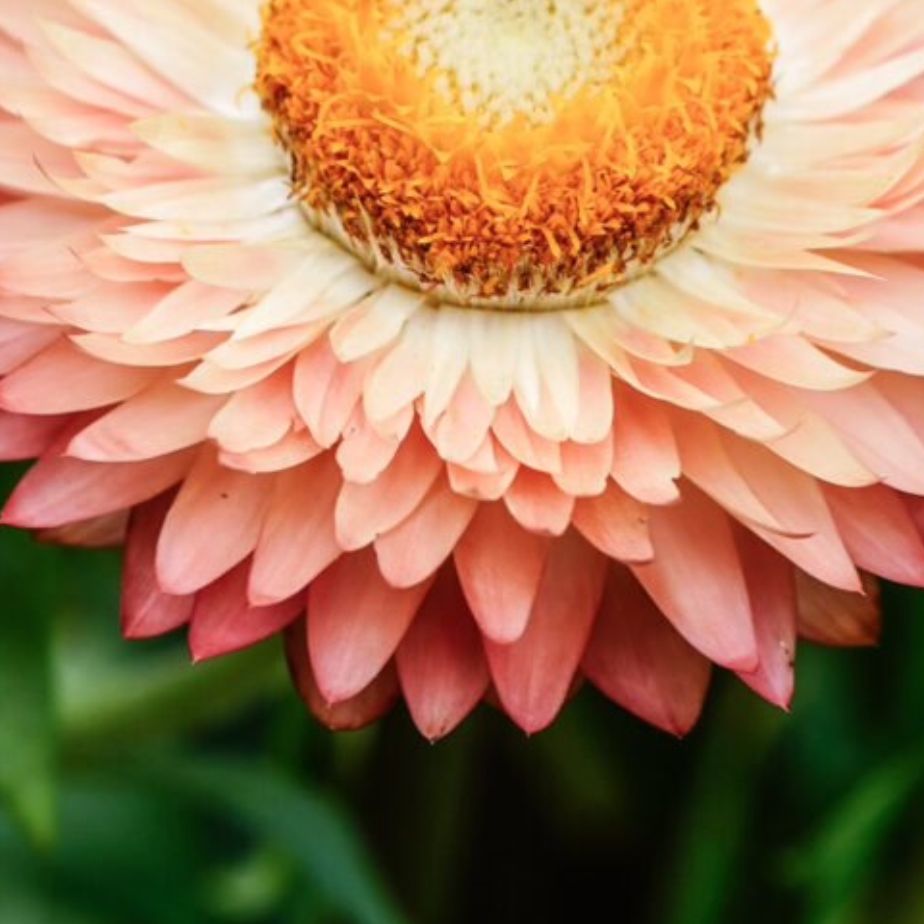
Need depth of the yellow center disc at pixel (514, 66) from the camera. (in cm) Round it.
13 cm
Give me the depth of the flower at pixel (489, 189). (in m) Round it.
0.12 m
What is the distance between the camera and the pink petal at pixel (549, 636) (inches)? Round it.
4 in
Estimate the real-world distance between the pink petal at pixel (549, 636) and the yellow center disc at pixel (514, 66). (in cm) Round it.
3 cm
